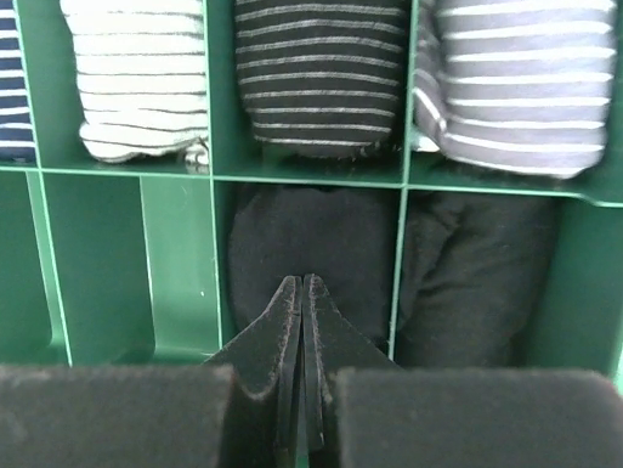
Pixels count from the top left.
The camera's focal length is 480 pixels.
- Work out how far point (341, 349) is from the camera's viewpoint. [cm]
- Approximately 8.8 centimetres.
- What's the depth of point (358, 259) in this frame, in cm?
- Approximately 15.2 centimetres.
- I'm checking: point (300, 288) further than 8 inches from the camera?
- No.
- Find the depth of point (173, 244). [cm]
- Approximately 23.4 centimetres.
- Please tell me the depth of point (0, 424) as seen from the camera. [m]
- Approximately 0.032 metres.
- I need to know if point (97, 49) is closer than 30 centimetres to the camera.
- Yes.
